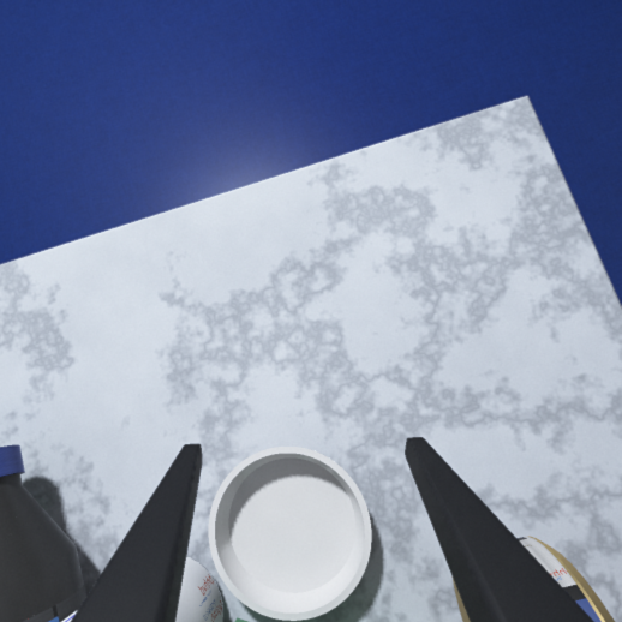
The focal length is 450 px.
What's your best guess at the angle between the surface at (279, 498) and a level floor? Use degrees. 0 deg.
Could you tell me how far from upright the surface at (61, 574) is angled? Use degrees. 8 deg.
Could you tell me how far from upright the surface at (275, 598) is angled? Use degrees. 18 deg.
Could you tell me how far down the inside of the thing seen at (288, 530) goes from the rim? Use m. 0.013 meters.
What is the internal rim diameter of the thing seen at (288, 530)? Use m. 0.069 meters.
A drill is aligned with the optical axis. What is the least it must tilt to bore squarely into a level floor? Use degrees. 14 deg.
